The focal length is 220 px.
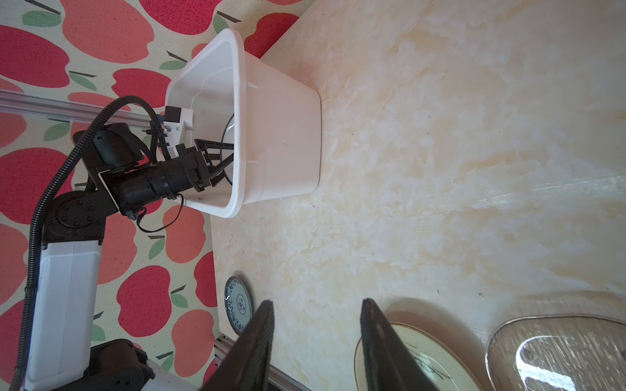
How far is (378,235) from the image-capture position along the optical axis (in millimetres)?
334

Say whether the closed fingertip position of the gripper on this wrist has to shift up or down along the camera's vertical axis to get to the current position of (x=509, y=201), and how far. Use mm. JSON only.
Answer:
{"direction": "up", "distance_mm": 35}

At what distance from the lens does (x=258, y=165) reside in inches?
11.74

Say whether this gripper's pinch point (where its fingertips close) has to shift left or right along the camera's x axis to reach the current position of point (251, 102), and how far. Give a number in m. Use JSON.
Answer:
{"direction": "left", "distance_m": 0.083}

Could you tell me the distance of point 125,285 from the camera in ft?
2.086

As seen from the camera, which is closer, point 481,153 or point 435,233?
point 481,153

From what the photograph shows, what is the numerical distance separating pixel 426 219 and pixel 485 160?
0.091m

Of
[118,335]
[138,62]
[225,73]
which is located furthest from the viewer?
[118,335]

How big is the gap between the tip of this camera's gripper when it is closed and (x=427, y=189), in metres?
0.244

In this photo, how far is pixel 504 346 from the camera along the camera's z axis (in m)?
0.236

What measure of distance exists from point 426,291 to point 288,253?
0.929 feet

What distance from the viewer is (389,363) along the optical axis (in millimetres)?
62

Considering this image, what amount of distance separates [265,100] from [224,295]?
59.4 cm

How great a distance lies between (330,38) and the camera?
38.9cm

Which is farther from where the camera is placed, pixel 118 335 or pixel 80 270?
pixel 118 335

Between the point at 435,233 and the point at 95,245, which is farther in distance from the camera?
the point at 95,245

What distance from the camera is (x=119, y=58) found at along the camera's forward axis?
496 mm

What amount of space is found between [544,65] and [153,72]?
2.420 feet

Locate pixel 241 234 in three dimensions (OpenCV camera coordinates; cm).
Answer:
(-21.4, 12.8, 62.5)

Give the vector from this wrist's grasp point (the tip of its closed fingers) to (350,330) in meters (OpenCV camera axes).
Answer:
(0.059, 0.181, 0.279)

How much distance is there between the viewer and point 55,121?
60.0cm

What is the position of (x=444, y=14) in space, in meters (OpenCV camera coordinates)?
(0.157, -0.198, 0.268)

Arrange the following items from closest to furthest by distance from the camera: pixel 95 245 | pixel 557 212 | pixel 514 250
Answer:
pixel 557 212
pixel 514 250
pixel 95 245

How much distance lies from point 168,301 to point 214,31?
2.437 ft

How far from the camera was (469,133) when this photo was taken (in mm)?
254

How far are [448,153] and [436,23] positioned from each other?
15.3 cm

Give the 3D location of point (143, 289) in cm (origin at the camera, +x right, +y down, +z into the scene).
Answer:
(-52.4, 29.4, 66.4)
